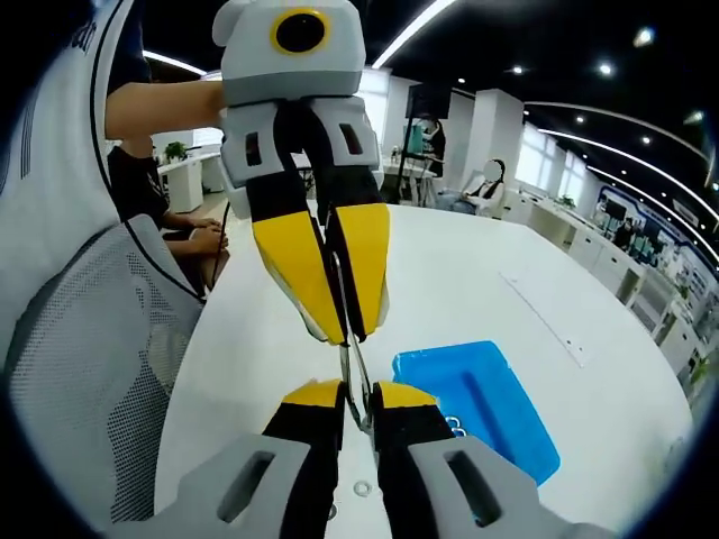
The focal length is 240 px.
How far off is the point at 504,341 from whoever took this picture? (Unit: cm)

30.1cm from the camera.

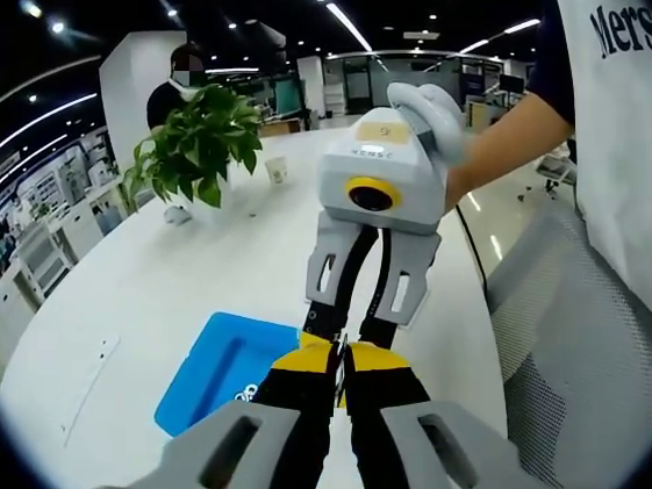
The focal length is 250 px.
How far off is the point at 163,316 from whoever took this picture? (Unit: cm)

34.9cm from the camera.

